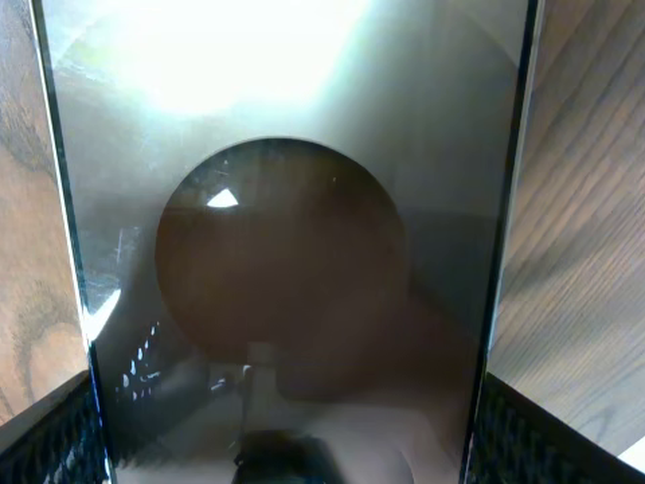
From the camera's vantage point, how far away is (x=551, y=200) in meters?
0.23

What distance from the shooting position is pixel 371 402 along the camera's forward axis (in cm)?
8.5

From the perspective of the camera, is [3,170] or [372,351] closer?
[372,351]

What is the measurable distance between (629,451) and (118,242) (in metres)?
0.69

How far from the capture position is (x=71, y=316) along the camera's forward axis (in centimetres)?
22.4

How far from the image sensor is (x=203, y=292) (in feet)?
0.26

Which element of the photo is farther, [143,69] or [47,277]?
[47,277]

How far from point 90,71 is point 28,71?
103 millimetres

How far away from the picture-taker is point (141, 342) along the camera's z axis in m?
0.08

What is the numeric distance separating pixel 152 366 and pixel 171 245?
0.02 meters

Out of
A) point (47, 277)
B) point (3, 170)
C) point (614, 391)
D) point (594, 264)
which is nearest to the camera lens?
point (3, 170)

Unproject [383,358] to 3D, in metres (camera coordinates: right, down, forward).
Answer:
(0.011, 0.022, 0.084)

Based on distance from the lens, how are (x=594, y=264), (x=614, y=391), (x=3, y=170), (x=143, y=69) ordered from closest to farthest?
(x=143, y=69), (x=3, y=170), (x=594, y=264), (x=614, y=391)

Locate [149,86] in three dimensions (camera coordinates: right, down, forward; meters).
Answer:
(-0.028, -0.025, 0.069)

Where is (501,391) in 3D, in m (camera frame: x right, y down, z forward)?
(0.032, 0.027, 0.079)

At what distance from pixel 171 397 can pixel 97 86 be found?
0.06m

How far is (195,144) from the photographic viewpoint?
73mm

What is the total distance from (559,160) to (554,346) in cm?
18.5

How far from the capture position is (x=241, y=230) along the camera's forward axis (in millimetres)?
78

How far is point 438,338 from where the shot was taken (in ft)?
0.28

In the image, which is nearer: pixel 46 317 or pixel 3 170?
pixel 3 170

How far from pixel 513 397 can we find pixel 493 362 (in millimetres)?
291

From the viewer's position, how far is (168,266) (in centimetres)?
7.7
